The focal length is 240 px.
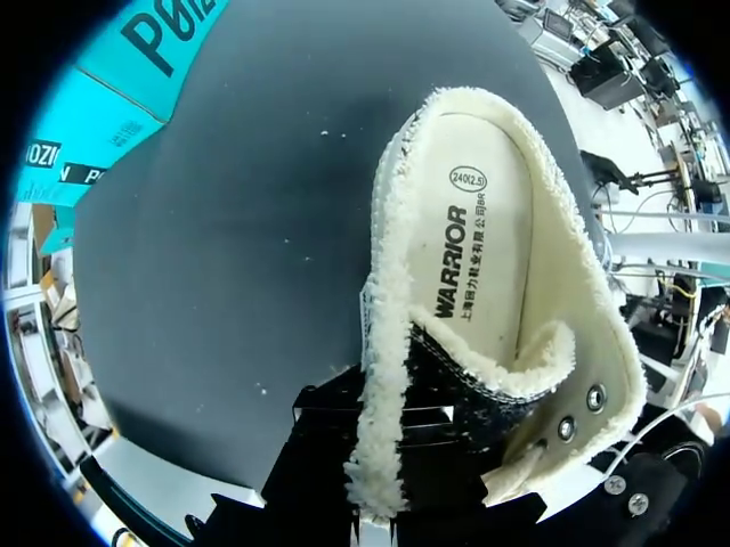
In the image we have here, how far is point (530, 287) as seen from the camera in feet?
0.422

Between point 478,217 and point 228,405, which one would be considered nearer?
point 478,217

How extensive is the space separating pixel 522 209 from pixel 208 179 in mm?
222

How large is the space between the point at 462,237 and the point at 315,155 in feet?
0.360

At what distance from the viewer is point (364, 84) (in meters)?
0.143

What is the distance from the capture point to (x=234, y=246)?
0.478ft

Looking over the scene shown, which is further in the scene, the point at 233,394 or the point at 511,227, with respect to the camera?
the point at 233,394

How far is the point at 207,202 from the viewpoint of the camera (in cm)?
14.1

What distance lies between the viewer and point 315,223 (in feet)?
0.491

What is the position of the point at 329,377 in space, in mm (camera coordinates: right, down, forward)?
(-30, 69, 158)

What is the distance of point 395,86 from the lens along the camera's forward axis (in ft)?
0.477

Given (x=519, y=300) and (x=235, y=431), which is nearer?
(x=519, y=300)

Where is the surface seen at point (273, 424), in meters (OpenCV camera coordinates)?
(-0.079, 0.117, 0.158)

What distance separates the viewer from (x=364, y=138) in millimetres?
148

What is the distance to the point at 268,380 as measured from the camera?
0.508 ft

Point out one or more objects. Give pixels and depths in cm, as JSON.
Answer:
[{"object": "shoe", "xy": [501, 298], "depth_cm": 13.0}]

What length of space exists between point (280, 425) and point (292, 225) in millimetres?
155

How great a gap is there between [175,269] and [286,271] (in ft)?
0.321
